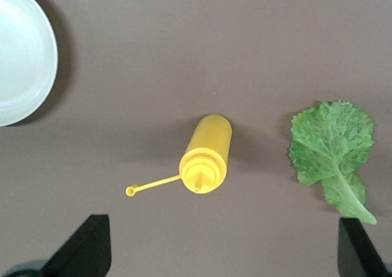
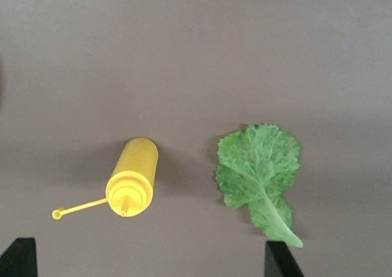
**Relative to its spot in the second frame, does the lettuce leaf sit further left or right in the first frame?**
Right.

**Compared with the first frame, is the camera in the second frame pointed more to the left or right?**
Right.

